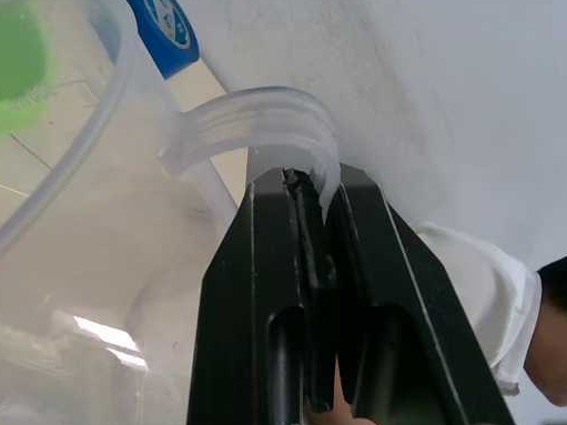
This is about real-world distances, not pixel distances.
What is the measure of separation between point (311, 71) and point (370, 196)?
0.67 meters

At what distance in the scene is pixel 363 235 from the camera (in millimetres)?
65

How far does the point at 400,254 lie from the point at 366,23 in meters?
0.66

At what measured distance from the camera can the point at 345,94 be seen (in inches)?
28.82

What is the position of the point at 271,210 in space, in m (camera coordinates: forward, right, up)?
(0.068, -0.002, 0.000)

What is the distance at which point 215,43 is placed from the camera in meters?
0.66

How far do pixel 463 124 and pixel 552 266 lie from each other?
0.999 ft

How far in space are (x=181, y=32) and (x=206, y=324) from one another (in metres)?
0.48

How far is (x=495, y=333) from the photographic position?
712mm

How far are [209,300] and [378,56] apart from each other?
696 mm

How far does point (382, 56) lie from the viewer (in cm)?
68.5

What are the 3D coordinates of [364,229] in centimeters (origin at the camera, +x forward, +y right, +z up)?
(6.6, 1.2, -0.2)

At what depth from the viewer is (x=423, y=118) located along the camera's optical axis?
76.8cm

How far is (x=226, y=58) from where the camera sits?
0.67 metres

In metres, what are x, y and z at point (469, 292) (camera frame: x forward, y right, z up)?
(0.713, 0.301, -0.129)

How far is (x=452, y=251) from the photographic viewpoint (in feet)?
2.39

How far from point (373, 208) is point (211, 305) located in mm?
29

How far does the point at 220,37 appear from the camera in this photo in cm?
64.8
